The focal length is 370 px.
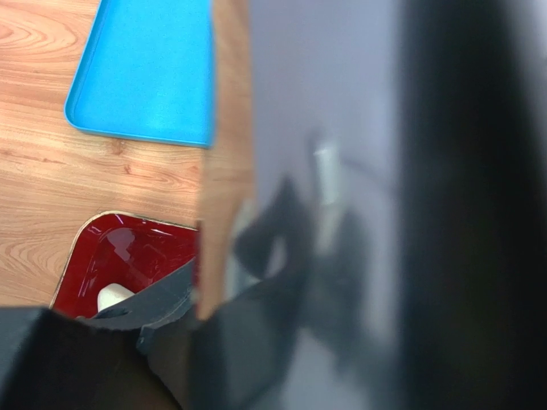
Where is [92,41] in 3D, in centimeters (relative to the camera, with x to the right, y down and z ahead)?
(-17.2, -15.6, 34.7)

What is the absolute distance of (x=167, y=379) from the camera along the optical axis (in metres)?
0.058

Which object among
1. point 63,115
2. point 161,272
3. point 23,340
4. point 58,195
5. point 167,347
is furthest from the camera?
point 63,115

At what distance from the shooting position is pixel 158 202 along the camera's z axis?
308 millimetres

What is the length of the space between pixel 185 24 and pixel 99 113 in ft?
0.388

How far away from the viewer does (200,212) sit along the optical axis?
0.302m

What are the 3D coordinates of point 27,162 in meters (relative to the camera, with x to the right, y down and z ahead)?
(-0.218, -0.038, 0.322)

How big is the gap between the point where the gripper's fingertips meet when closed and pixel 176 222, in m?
0.172

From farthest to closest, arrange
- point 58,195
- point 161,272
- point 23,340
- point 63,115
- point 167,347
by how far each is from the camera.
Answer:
point 63,115, point 58,195, point 161,272, point 167,347, point 23,340

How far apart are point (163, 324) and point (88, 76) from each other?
0.349m

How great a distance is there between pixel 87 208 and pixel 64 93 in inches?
4.64

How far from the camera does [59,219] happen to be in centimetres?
30.7

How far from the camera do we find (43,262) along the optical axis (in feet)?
0.977

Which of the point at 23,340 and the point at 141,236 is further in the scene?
the point at 141,236

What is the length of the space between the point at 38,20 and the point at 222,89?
0.211 metres

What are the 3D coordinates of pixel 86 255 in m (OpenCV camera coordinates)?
(-0.147, 0.040, 0.289)

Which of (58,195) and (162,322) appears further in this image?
(58,195)

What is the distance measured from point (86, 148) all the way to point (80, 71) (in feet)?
0.247

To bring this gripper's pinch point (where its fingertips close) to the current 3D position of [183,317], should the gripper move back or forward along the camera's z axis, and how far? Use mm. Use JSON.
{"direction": "back", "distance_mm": 79}

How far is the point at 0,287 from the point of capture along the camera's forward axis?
0.962 feet

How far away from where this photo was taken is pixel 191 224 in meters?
0.302

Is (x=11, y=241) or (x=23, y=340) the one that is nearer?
(x=23, y=340)

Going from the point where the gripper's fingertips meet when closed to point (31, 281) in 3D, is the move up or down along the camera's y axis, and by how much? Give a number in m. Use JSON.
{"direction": "down", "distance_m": 0.045}

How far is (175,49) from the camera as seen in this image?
345mm

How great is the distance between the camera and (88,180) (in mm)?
316

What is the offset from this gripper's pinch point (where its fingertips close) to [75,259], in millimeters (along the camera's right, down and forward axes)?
(-152, 26, 132)

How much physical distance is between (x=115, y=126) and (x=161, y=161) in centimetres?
5.4
